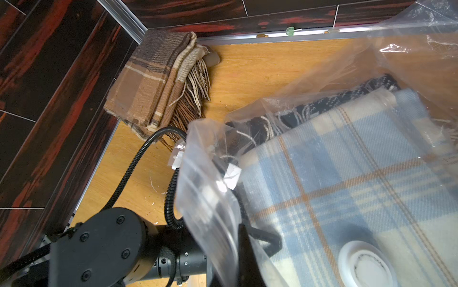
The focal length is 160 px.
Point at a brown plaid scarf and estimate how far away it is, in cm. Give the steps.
Location: (158, 94)
Endpoints: (136, 133), (196, 39)
Size in pixels = √((196 - 136)² + (133 - 39)²) = 112 px
Actual size ≈ 26.8 cm
Depth = focal length × actual size / size in pixels = 160 × 26.8 / 112 = 38.3 cm
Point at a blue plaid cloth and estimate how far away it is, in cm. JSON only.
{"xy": [355, 176], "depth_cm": 20.3}
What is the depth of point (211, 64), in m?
0.46
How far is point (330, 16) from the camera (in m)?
0.39
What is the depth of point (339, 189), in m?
0.21
